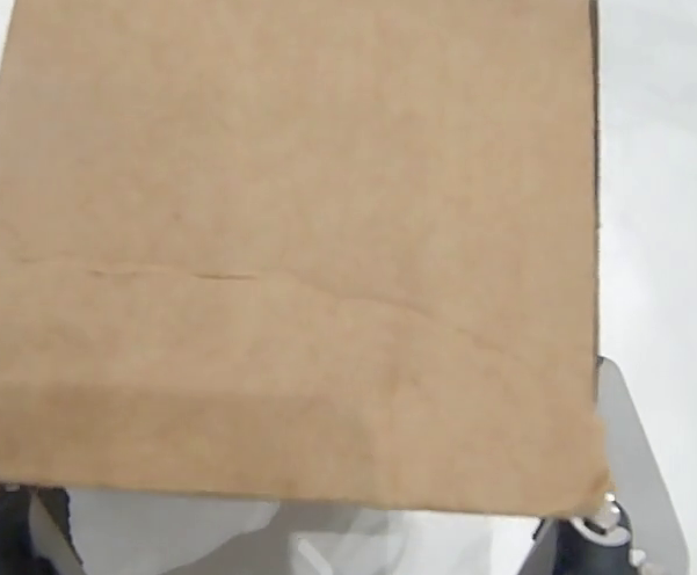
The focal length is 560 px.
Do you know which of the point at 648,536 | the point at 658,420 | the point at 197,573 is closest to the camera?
the point at 648,536

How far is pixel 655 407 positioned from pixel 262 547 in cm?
14.3

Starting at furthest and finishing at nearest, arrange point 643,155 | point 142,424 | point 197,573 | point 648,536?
point 643,155, point 197,573, point 648,536, point 142,424

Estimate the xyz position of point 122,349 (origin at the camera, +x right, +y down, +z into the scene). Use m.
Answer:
(-0.027, 0.007, 0.063)

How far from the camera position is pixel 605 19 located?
317mm

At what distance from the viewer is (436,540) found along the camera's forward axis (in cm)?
14.5

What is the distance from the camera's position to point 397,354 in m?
0.07

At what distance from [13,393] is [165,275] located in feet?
0.07

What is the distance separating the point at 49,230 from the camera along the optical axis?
6.6 centimetres

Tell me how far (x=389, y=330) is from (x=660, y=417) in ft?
0.53

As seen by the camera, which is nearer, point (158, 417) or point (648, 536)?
point (158, 417)

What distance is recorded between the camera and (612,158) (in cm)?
25.6

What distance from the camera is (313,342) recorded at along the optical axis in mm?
69

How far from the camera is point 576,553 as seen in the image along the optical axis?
81 mm

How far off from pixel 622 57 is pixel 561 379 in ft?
0.93

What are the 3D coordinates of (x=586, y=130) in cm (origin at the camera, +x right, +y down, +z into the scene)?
(3.6, -2.3, 8.7)

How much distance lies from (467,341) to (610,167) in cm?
21.1

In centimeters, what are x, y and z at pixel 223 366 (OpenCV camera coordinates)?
(-1.5, 1.0, 6.5)

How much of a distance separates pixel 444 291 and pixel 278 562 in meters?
0.09

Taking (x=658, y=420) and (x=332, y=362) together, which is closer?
(x=332, y=362)

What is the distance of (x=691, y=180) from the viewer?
0.27 metres

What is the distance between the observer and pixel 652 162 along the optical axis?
0.26 meters

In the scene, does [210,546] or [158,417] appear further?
[210,546]
